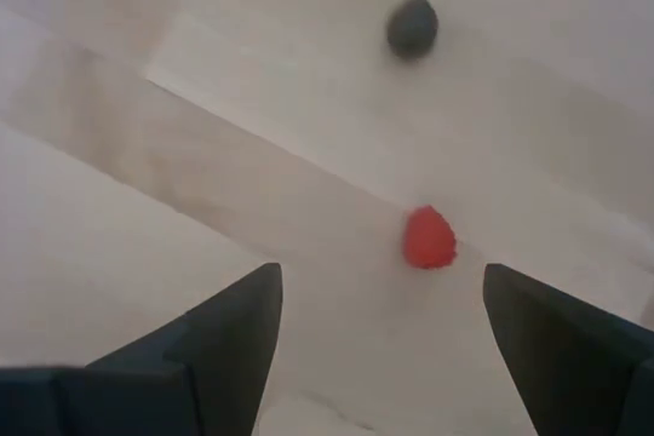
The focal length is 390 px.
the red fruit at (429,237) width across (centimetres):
2.4
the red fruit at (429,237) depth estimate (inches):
6.8
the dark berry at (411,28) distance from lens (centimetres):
18.1
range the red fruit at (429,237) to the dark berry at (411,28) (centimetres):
9.7
